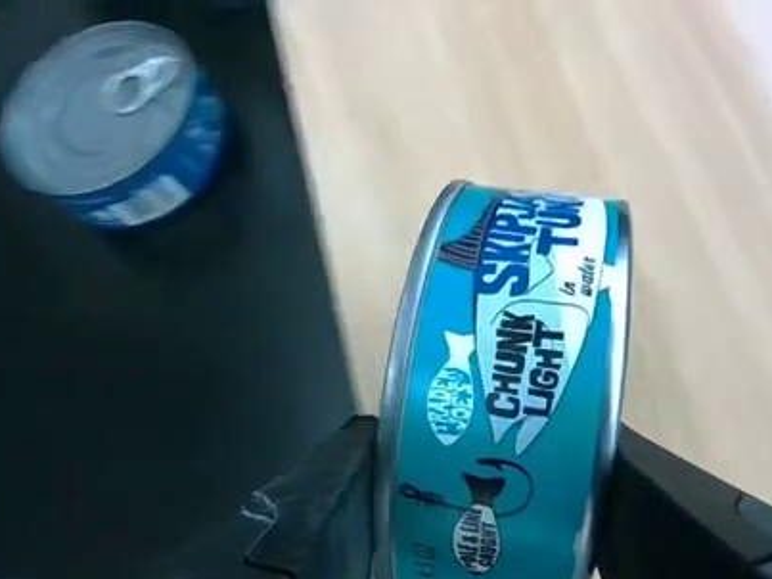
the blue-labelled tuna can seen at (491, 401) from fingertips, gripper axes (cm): left: 0.2, up: 1.8, back: 1.8
